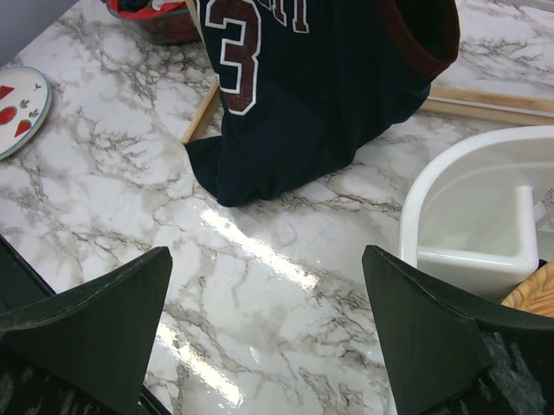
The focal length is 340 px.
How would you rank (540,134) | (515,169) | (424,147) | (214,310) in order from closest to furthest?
(540,134) → (515,169) → (214,310) → (424,147)

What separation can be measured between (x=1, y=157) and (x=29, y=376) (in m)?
0.618

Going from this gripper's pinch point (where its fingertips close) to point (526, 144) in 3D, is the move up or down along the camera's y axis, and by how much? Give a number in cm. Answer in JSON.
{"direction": "up", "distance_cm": 6.5}

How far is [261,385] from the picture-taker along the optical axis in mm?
345

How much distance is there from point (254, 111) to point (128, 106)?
0.953 ft

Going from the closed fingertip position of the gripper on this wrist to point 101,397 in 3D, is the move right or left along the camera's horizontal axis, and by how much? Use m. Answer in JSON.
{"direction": "left", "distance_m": 0.042}

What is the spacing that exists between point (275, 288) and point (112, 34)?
578 mm

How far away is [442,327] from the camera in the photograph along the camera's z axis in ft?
0.254

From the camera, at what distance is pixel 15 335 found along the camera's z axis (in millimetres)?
62

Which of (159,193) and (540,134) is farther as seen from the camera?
(159,193)

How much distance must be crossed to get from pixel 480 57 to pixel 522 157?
297mm

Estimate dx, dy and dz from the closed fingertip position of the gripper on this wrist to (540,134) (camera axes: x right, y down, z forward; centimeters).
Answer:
(18.5, -7.1, 8.0)

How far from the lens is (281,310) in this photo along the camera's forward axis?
372 millimetres

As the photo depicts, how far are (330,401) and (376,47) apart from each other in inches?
12.61

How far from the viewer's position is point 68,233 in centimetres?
46.4

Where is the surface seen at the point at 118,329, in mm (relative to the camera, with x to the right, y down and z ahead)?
(-48, 36, 100)

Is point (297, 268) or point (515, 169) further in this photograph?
point (297, 268)

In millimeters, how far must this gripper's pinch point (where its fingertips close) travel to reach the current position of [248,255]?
261

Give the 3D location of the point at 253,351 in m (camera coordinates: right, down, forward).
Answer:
(-0.028, 0.151, 0.360)

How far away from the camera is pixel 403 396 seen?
0.103 metres

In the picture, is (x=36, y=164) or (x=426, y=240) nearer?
(x=426, y=240)

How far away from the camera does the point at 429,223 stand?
11.25 inches

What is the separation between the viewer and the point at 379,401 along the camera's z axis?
321mm

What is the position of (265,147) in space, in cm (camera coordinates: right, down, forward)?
(-1.5, -6.7, 36.6)

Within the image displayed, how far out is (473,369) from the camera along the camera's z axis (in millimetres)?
65

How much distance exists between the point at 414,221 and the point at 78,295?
7.61 inches

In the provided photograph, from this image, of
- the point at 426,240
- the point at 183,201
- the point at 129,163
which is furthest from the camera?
the point at 129,163
